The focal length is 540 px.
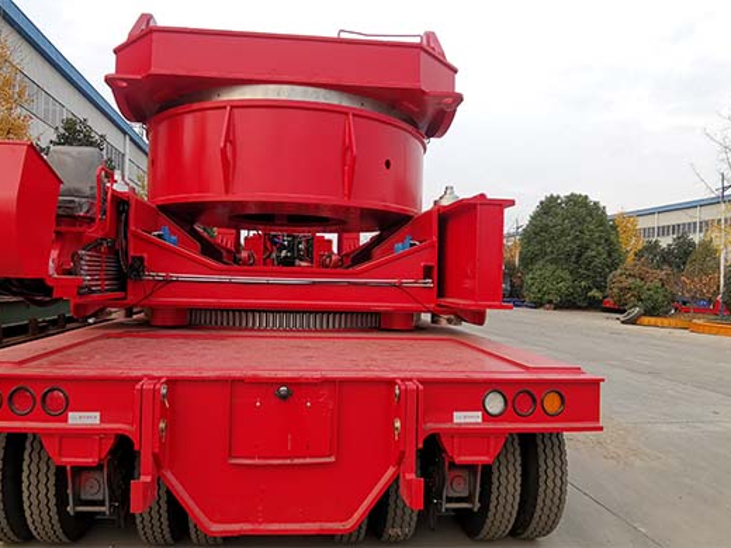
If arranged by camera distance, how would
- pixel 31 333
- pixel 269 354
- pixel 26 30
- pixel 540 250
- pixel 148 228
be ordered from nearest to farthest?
pixel 269 354 → pixel 148 228 → pixel 31 333 → pixel 26 30 → pixel 540 250

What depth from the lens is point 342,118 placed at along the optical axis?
3530 mm

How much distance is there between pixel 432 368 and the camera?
8.37 feet

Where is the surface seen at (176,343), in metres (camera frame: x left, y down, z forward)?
(1.05, 0.39, 2.97)

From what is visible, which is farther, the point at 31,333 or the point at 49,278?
the point at 31,333

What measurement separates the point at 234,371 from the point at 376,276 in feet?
4.67

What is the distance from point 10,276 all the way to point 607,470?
457 cm

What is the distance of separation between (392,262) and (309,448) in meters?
1.50

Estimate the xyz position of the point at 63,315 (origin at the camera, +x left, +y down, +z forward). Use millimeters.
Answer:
(4121, 567, 7241)

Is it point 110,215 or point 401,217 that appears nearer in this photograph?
point 110,215

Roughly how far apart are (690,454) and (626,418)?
1.34 meters

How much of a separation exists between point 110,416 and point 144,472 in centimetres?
28

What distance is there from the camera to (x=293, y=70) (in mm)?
3460

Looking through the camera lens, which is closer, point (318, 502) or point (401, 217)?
point (318, 502)

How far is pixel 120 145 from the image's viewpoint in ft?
114

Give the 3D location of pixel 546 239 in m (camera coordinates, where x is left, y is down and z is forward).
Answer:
(-10.35, -1.98, 31.87)

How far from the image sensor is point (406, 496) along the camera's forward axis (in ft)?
7.59

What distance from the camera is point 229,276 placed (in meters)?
3.33

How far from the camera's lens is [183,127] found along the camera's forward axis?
11.6 feet

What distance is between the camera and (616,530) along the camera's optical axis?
11.2ft

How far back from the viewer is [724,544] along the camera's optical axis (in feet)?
10.9

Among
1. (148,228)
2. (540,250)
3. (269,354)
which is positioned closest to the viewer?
(269,354)

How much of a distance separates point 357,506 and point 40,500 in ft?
4.93
